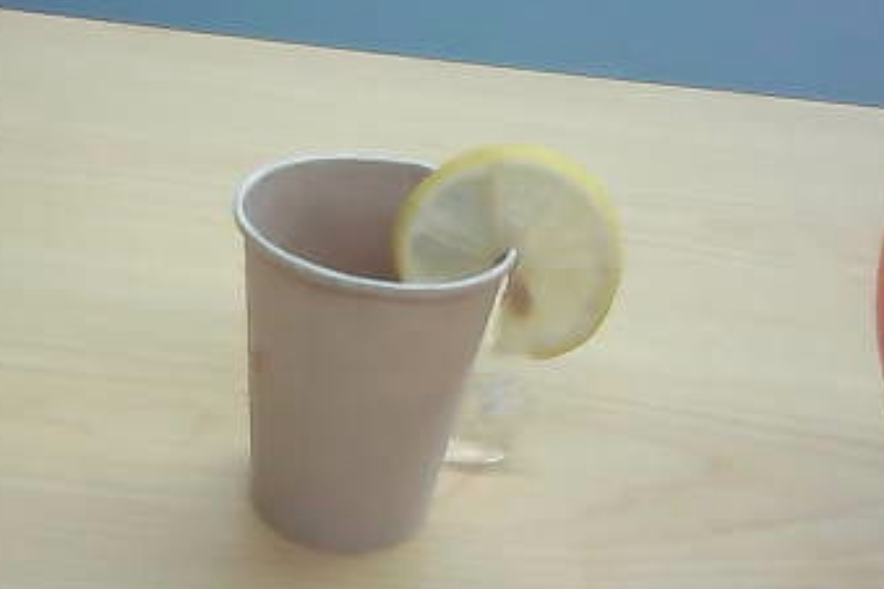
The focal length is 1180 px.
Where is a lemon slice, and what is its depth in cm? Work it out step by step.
Location: (499, 199)
Opposite edges: (430, 175), (607, 308)
Size in the image = sqrt((607 - 430)^2 + (308 - 175)^2) = 221 px
True size: about 5.6 cm
Distance = focal length * true size / size in the image = 1180 * 5.6 / 221 = 29.9 cm
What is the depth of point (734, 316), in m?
0.467
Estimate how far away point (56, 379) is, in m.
0.388
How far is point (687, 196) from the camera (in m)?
0.563
